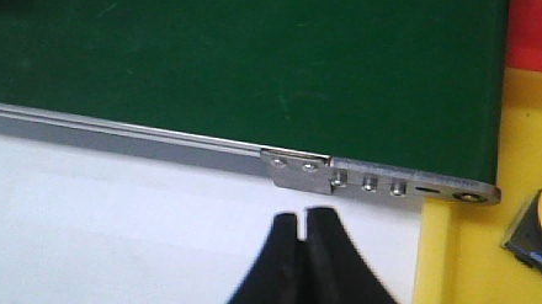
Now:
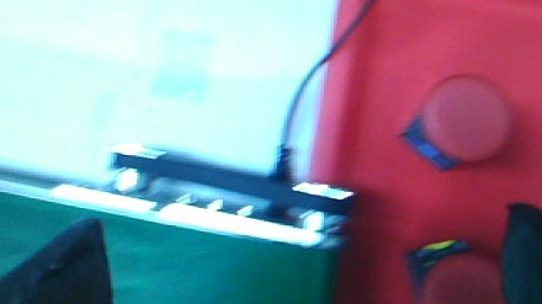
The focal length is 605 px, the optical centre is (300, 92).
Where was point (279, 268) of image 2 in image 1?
out of view
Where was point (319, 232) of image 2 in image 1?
out of view
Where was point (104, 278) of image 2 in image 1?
on the gripper
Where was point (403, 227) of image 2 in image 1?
out of view
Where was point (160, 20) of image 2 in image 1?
out of view
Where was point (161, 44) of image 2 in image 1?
out of view
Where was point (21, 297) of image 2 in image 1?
on the gripper
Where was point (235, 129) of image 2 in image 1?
out of view
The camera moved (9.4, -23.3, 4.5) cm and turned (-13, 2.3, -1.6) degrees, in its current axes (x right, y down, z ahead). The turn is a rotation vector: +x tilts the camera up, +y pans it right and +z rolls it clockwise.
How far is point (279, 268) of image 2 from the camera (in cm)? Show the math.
Same point in image 1: out of view, so can't triangulate
Depth by eye ~ 25.7 cm
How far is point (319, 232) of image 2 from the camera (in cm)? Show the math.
Same point in image 1: out of view, so can't triangulate
Depth by eye ~ 26.0 cm
